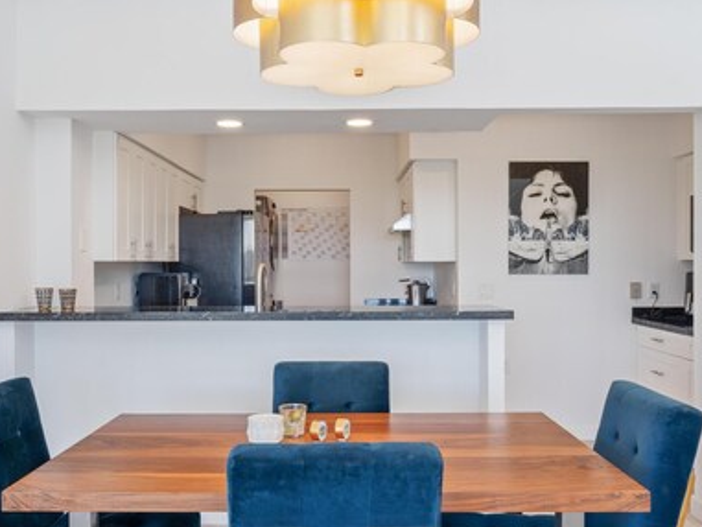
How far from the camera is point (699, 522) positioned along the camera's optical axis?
3453mm

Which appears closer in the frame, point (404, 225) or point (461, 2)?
point (461, 2)

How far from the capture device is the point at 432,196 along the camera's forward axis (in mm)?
5103

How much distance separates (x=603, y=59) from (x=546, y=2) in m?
0.37

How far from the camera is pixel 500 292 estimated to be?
4.98m

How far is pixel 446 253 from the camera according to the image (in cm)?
511

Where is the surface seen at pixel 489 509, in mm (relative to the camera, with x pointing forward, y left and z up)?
(1604, -302, -540)

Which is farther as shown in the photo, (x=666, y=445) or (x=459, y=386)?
(x=459, y=386)

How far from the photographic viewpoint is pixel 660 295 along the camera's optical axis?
5.01 meters

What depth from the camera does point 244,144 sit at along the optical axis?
22.3 ft

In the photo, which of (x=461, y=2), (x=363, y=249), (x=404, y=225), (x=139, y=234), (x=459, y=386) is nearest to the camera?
(x=461, y=2)

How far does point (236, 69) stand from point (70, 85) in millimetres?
774

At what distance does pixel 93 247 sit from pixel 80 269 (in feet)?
1.00

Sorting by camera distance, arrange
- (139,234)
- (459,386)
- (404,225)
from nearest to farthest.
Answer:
(459,386) → (139,234) → (404,225)

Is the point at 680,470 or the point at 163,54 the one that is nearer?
the point at 680,470

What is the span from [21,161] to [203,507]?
7.88 feet

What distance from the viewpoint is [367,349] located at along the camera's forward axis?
11.0 feet

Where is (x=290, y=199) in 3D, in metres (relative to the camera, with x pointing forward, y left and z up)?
(7.00, 0.59, 0.61)

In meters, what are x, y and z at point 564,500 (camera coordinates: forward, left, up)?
(1.62, -0.47, -0.52)

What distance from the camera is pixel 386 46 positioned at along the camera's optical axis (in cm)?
174

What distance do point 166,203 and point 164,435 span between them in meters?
3.38

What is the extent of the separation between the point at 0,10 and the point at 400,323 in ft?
7.44

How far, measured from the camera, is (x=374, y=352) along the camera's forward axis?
3.34 m
